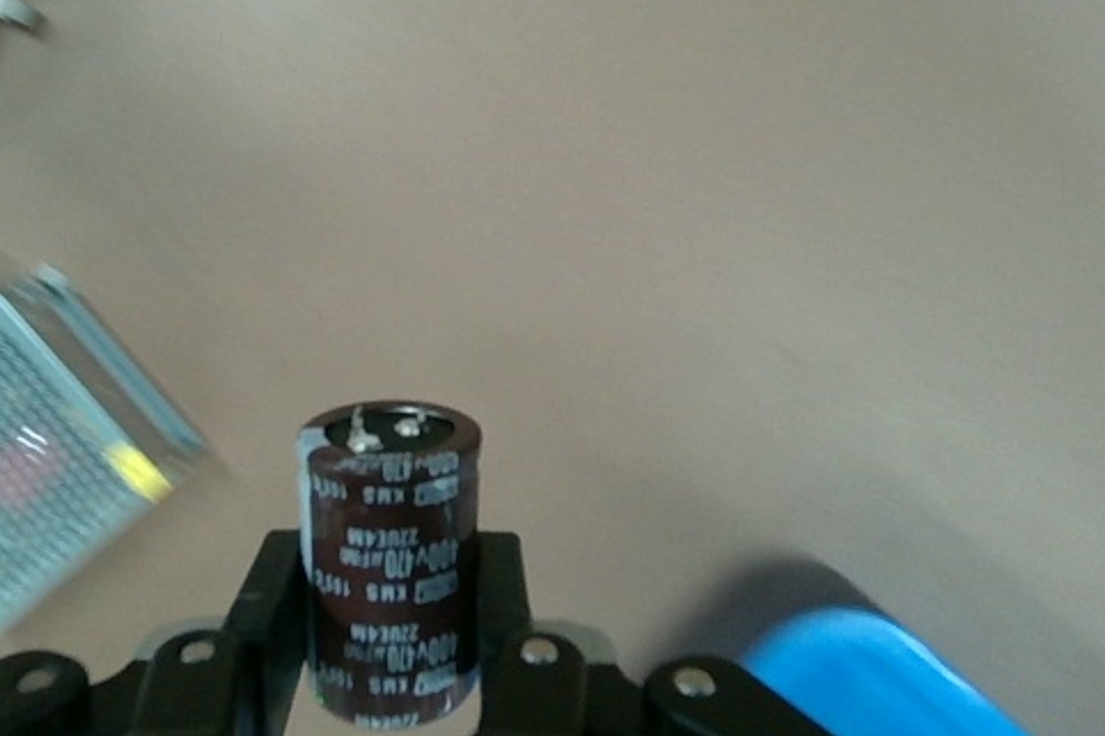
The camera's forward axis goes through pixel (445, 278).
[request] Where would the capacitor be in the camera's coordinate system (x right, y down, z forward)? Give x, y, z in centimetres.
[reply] (-0.9, 2.9, 13.4)
